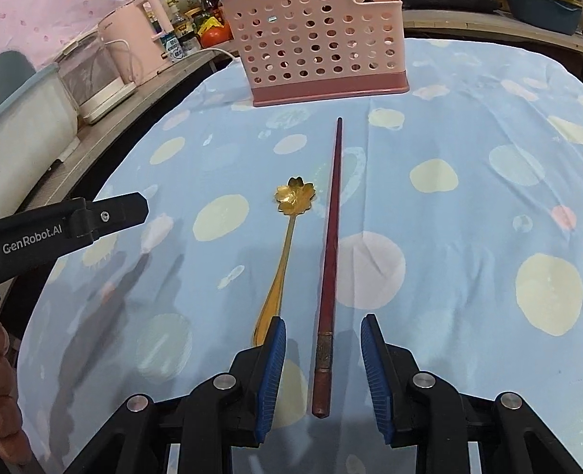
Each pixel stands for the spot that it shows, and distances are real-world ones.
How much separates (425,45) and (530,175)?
0.346 meters

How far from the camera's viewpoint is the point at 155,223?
0.793ft

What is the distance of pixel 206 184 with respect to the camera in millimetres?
253

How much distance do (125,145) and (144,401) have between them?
0.483 metres

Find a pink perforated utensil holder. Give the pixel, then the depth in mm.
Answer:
(322, 47), 259 mm

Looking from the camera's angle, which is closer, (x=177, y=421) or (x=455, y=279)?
(x=177, y=421)

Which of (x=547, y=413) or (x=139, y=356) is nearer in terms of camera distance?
(x=547, y=413)

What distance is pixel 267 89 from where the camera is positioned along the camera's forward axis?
31.6 cm

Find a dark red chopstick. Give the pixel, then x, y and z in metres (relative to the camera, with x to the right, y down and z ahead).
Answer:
(329, 261), at (0.021, 0.014, 0.163)

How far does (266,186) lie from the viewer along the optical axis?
0.734 feet

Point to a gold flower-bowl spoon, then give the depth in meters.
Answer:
(285, 247), 0.181 meters

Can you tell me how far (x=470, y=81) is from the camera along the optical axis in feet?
0.847

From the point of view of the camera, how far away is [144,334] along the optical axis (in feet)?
0.560

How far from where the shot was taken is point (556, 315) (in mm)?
99

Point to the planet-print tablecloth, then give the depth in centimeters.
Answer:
(488, 228), 14.3 centimeters

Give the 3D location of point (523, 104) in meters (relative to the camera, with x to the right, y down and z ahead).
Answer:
(0.230, -0.142, 0.208)

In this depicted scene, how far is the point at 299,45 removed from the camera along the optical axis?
0.262m

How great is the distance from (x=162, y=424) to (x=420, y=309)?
0.394ft

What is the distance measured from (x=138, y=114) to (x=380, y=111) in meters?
0.407

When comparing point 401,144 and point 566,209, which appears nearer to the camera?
point 566,209

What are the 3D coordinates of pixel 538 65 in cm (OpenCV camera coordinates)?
(36.8, -27.8, 27.5)
